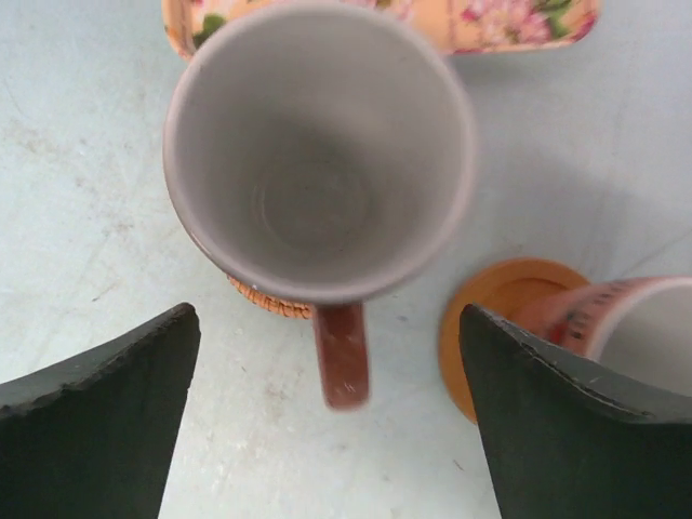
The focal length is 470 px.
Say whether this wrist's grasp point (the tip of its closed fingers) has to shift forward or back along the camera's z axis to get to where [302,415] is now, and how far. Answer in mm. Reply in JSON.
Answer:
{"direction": "forward", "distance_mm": 73}

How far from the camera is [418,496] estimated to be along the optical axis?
0.224m

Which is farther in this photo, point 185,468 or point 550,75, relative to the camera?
point 550,75

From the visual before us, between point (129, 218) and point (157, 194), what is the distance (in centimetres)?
1.8

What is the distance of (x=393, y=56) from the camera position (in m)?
0.127

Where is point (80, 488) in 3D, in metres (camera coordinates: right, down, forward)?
(-0.045, 0.039, 0.076)

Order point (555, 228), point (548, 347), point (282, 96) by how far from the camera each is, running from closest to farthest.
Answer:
point (548, 347)
point (282, 96)
point (555, 228)

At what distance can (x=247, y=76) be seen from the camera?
13.0cm

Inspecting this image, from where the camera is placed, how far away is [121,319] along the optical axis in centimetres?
21.8

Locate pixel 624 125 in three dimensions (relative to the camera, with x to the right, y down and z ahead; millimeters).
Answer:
(147, -70, 249)

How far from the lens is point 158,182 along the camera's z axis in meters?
0.225

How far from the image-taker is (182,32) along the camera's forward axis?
22.6 cm

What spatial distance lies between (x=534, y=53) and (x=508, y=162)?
6.1cm

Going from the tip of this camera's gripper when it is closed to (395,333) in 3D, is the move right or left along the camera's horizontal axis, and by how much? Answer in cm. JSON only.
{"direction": "right", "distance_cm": 3.0}

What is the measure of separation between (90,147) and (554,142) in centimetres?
23.5

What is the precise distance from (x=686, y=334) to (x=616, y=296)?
1.95 inches

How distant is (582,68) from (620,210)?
78 millimetres

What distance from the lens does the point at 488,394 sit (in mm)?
119

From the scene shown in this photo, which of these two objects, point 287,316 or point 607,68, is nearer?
point 287,316

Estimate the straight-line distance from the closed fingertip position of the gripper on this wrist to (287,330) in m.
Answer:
0.081

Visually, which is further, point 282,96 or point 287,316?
point 287,316

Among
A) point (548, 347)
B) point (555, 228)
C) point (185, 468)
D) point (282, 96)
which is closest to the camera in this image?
point (548, 347)

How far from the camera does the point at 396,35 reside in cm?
12.1

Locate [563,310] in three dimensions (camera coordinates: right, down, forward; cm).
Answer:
(7.6, 1.8, 16.5)

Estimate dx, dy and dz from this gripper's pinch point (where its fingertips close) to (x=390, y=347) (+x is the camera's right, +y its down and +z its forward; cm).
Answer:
(2.8, 2.5, 7.9)

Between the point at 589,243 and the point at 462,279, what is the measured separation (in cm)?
7.0

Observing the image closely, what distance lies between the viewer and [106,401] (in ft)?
0.280
